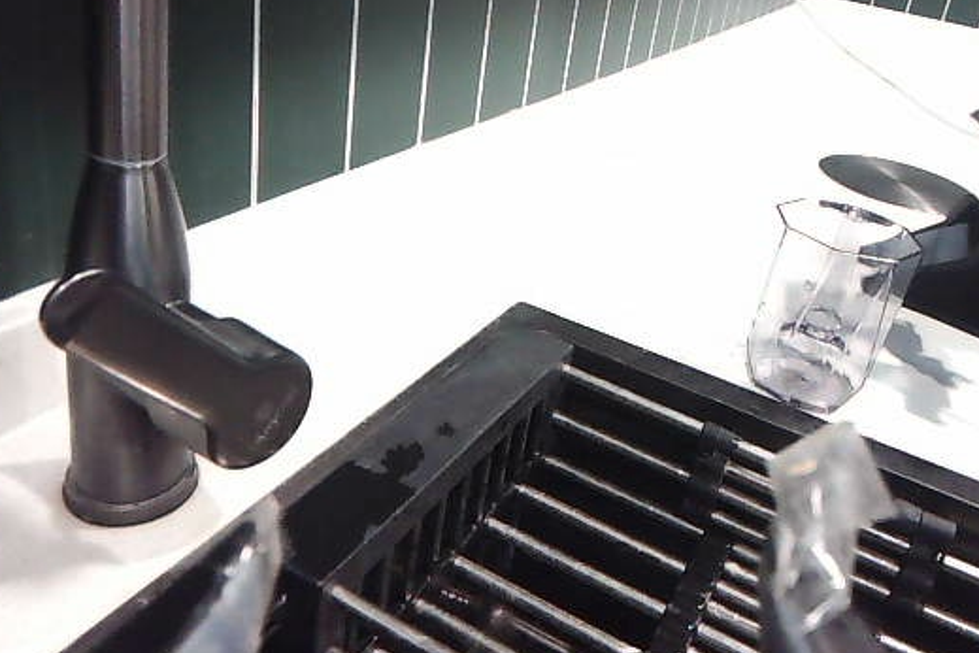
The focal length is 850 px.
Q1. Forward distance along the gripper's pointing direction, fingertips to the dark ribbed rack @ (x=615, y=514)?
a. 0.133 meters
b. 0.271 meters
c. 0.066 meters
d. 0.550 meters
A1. b

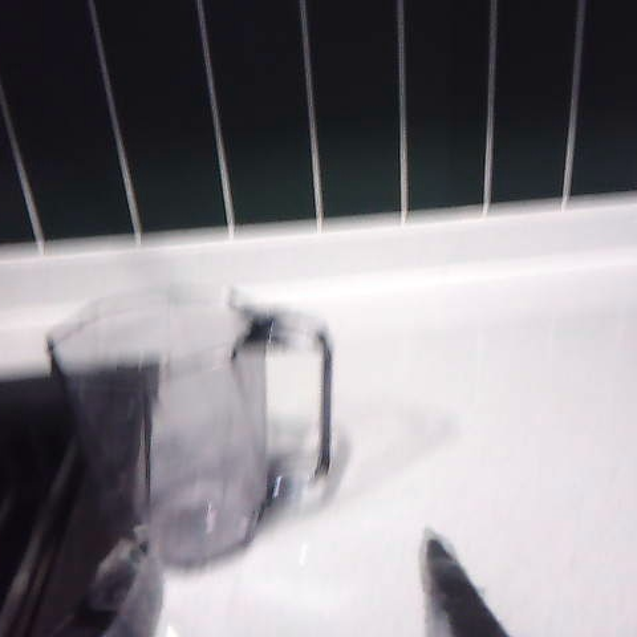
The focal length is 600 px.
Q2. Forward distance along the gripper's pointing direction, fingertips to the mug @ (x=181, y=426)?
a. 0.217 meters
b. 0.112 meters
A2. b

